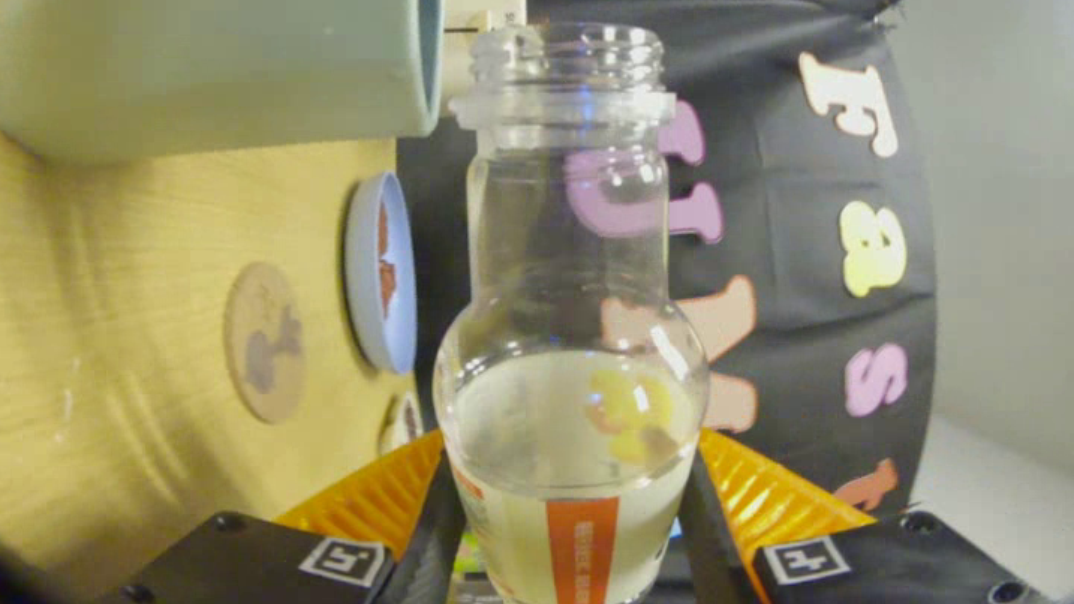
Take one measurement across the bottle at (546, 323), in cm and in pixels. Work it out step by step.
Actual size ≈ 4.8 cm
Opposite edges: (454, 323), (688, 323)
Size in the image = 688 - 454 = 234 px
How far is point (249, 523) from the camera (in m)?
0.06
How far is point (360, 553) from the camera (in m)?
0.06
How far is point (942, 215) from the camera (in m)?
1.31
